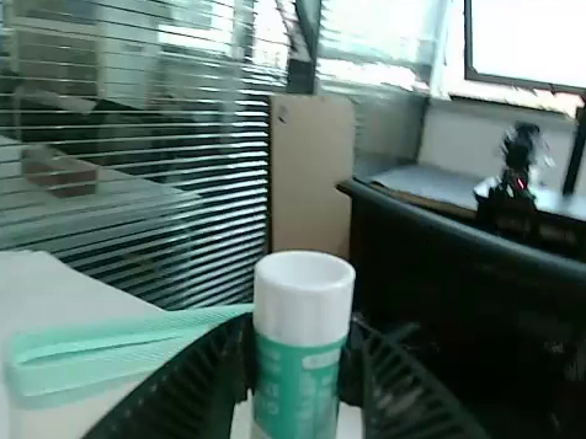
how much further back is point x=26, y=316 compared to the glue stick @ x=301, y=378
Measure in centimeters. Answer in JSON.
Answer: {"value_cm": 51.3}
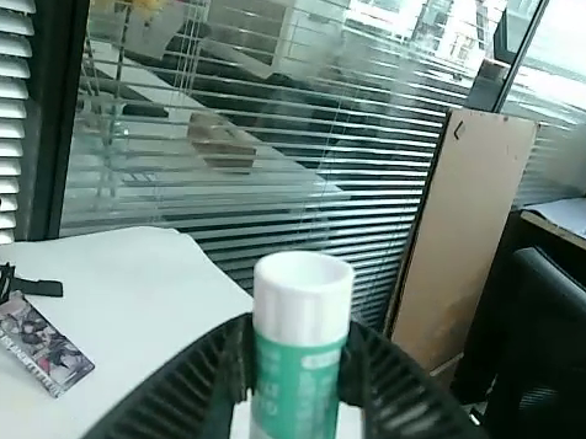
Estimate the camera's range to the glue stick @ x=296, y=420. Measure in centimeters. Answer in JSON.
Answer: {"value_cm": 12.5}
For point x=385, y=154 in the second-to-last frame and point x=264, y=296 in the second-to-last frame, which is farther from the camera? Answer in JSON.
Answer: {"value": "point x=385, y=154 in the second-to-last frame"}
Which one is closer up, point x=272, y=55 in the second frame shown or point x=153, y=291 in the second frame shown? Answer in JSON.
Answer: {"value": "point x=153, y=291 in the second frame shown"}
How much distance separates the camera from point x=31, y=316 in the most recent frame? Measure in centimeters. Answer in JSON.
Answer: {"value_cm": 49.1}
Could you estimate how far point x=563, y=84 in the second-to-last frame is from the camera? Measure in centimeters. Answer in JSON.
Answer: {"value_cm": 178.5}
